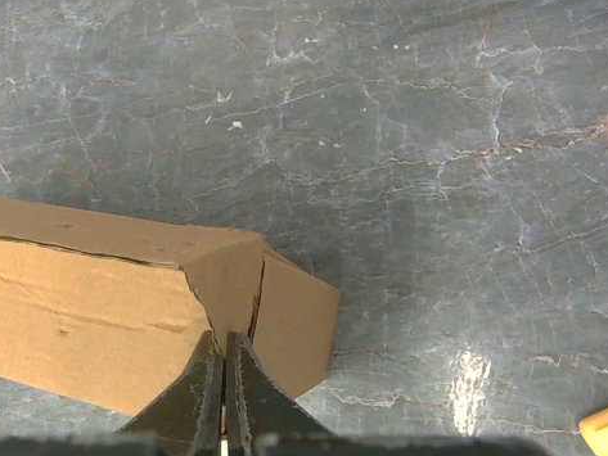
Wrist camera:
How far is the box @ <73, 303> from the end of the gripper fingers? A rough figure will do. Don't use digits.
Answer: sixty-three millimetres
